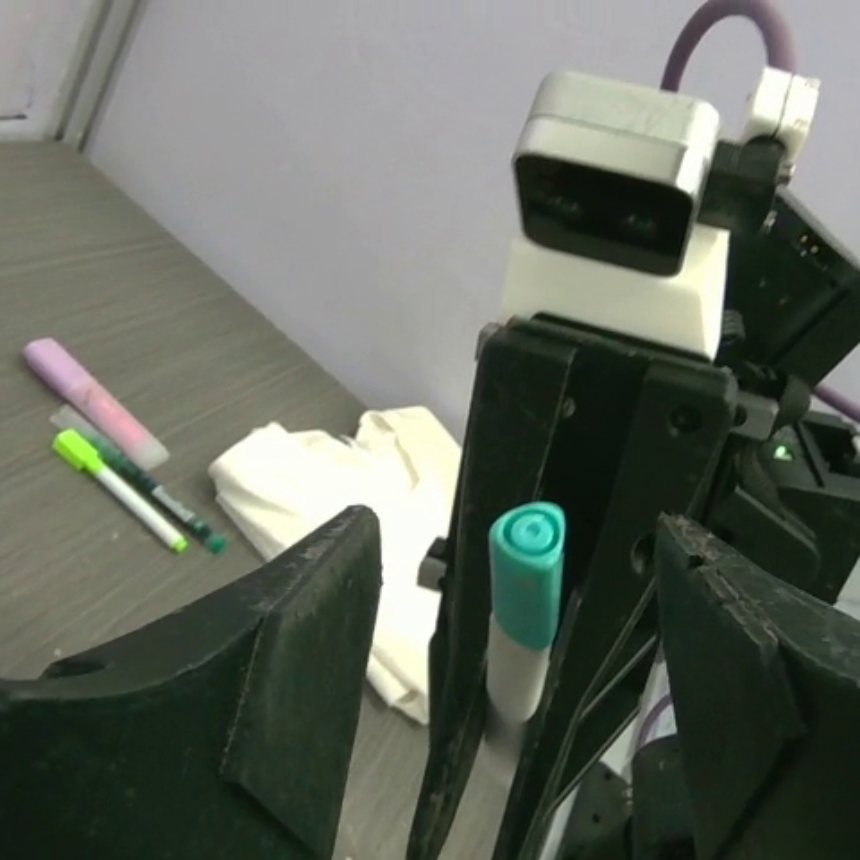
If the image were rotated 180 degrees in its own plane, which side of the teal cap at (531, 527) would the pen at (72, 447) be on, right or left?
right

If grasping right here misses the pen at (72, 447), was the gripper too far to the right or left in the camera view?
right

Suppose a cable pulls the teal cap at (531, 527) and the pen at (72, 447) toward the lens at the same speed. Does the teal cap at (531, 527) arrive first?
yes

